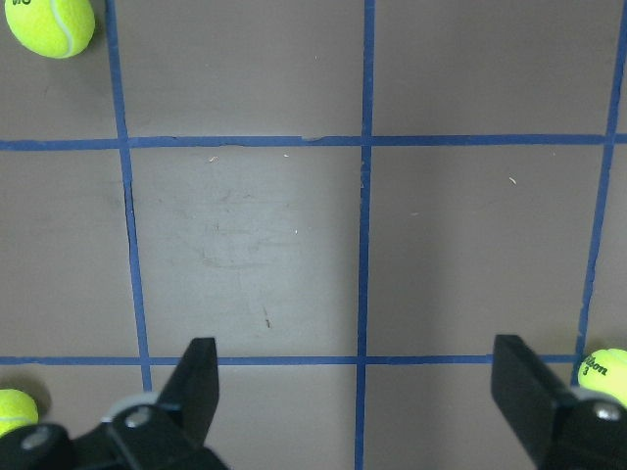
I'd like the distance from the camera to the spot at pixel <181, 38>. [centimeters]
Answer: 42.7
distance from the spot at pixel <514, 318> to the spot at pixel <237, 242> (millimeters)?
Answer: 308
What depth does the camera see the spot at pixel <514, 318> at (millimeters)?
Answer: 494
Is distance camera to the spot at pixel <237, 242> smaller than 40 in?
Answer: yep
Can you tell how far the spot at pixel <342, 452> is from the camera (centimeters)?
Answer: 53.4
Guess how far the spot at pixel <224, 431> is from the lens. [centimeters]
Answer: 52.7
